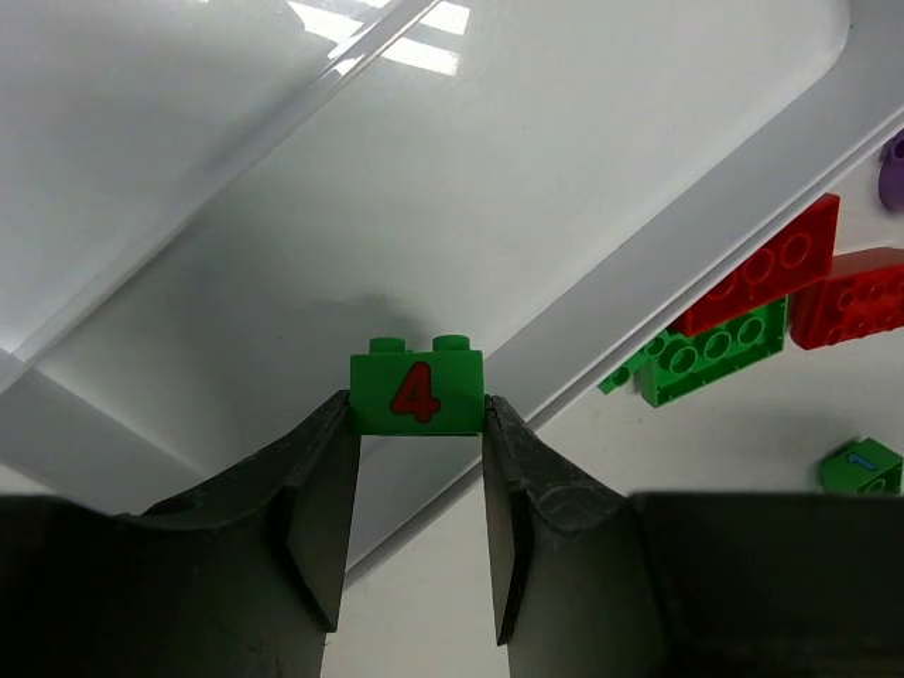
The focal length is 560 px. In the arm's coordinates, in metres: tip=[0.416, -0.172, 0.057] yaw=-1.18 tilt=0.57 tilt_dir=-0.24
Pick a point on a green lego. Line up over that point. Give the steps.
Green lego: at (406, 391)
Where the gripper would land: (421, 406)
Offset right in the picture: about -0.008 m
Offset up in the picture: about 0.013 m
Picture right, in the arm's axes = (cos(yaw), sin(yaw)) = (cos(-1.18), sin(-1.18)) = (0.381, -0.925)
Picture up, in the arm's axes = (-sin(yaw), cos(yaw)) = (0.925, 0.381)
Move = offset right * picture right + offset up * picture up = -0.008 * (0.381, -0.925) + 0.013 * (0.925, 0.381) = (0.009, 0.012) m
Target = tip + move = (0.416, -0.172) + (0.009, 0.012) = (0.425, -0.160) m
Length of the move = sqrt(0.009^2 + 0.012^2) = 0.015 m
Lined up already (within 0.02 m)? 0.015 < 0.02, so yes
